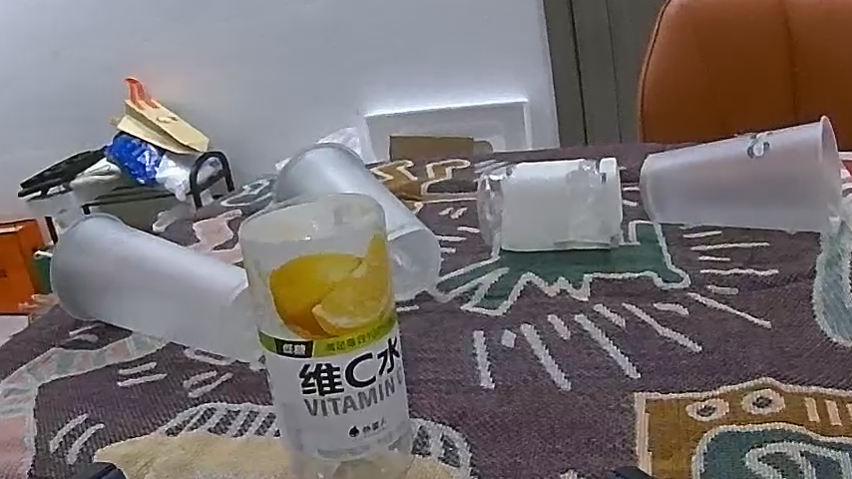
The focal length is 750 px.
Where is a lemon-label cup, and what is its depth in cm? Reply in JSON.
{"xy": [317, 265], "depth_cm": 28.2}
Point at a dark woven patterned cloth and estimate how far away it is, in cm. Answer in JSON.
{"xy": [755, 369], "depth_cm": 34.5}
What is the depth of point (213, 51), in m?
2.07
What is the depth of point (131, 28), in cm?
210.6
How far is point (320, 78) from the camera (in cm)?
201.6
